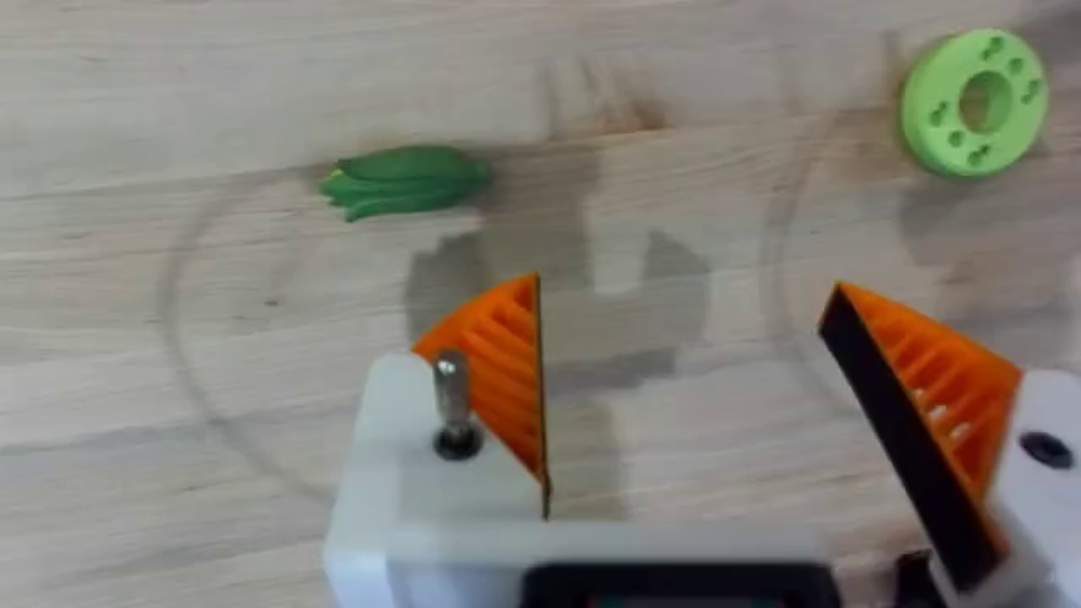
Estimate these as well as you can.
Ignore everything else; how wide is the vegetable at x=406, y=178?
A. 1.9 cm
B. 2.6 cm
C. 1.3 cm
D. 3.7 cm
D. 3.7 cm
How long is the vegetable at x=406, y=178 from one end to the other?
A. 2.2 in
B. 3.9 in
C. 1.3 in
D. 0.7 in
B. 3.9 in
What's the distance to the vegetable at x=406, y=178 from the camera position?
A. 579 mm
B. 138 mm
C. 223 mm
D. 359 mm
D. 359 mm
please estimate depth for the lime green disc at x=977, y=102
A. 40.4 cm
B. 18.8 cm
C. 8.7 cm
A. 40.4 cm
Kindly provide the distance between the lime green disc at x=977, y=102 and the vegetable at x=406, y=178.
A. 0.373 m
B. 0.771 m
A. 0.373 m
